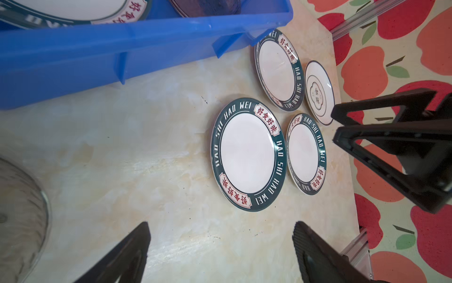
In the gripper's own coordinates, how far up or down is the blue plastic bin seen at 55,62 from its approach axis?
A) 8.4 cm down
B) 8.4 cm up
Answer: B
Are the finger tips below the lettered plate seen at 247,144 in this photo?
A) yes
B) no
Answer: A
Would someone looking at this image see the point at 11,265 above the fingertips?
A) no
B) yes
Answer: A
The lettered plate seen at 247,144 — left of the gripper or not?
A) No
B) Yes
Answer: A
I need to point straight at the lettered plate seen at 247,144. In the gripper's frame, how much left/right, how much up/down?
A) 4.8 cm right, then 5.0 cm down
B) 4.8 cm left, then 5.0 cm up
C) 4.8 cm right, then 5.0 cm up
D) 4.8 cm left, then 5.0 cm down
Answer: A
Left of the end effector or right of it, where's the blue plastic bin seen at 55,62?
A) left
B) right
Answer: A
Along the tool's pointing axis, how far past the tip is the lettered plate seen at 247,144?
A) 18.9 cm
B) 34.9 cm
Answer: A
